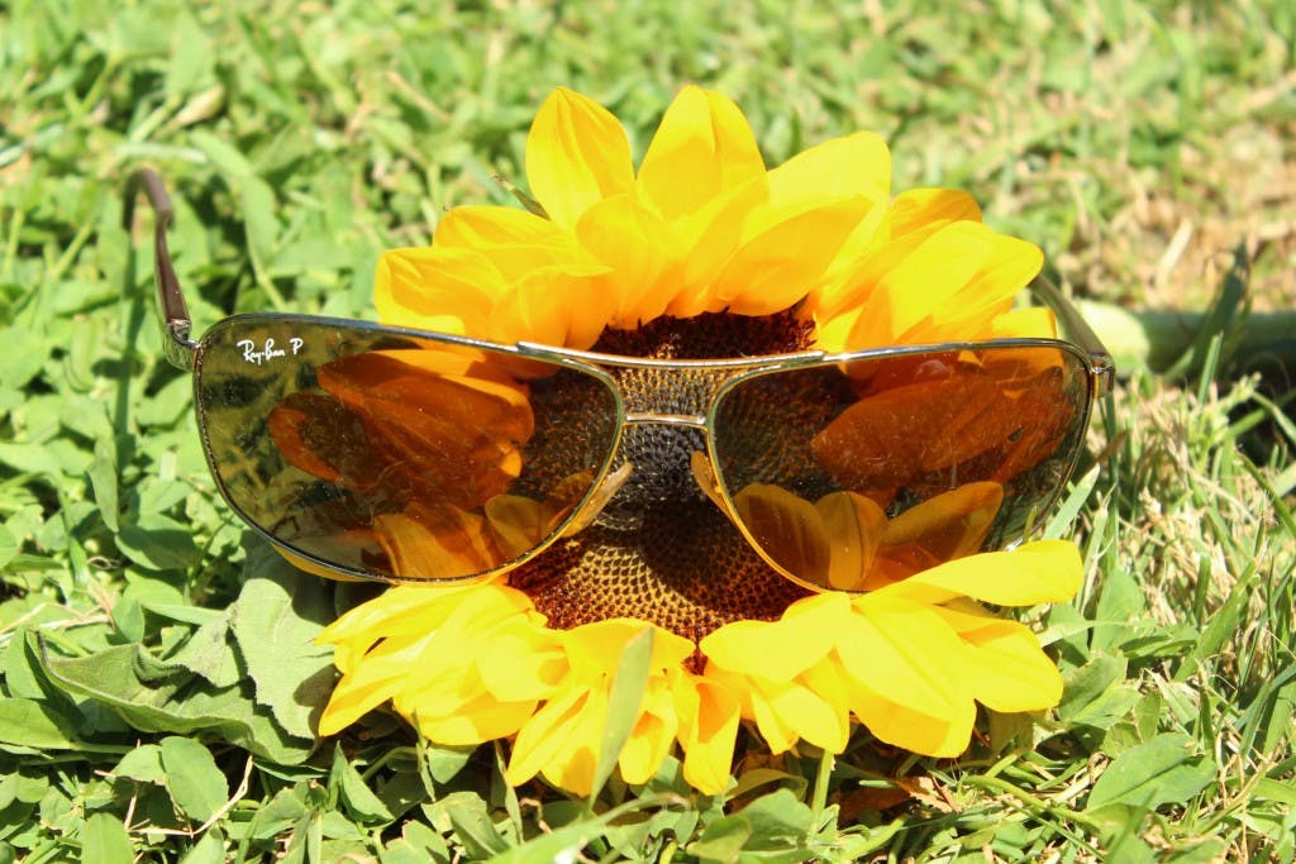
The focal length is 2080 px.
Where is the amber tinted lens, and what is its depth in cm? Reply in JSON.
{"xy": [398, 445], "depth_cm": 31.4}
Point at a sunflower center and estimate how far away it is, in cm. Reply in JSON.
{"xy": [665, 500], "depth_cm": 33.1}
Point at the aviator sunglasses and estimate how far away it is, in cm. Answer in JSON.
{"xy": [570, 419], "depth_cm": 31.7}
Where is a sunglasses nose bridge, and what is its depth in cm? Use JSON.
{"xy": [665, 419], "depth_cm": 32.1}
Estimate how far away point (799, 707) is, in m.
0.292
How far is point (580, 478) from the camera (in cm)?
31.9
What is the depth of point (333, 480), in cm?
31.8
